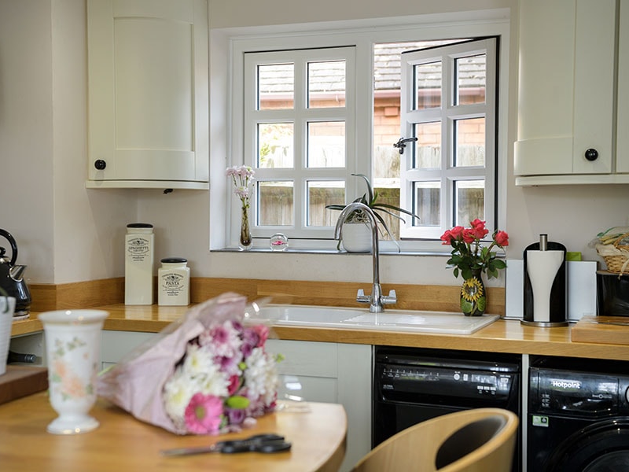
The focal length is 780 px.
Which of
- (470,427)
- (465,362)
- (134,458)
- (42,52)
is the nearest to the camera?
(134,458)

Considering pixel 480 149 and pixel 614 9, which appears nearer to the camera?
pixel 614 9

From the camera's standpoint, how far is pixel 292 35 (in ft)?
11.7

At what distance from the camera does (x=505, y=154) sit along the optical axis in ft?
10.3

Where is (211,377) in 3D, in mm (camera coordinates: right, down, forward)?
(-188, 260, 1431)

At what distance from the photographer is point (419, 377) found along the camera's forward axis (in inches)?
101

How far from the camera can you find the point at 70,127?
10.5 ft

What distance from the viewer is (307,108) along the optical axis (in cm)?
361

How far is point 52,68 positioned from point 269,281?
123cm

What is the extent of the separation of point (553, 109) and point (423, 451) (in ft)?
5.00

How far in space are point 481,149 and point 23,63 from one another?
1911mm

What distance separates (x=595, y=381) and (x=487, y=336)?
0.36 meters

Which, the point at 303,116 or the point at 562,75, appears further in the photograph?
the point at 303,116

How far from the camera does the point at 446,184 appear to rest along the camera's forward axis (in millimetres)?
3393

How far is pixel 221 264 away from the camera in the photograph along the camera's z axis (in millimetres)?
3486

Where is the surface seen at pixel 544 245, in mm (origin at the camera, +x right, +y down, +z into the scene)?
(838, 36, 2840)

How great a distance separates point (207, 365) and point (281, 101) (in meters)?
2.39

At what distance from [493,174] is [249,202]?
1121mm

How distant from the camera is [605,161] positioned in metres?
2.67

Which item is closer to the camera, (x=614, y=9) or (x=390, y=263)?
(x=614, y=9)

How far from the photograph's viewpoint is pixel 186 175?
334cm

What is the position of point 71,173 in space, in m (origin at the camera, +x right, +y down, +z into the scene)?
(-0.99, -0.26, 3.20)

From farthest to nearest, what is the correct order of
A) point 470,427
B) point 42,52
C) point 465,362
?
point 42,52, point 465,362, point 470,427
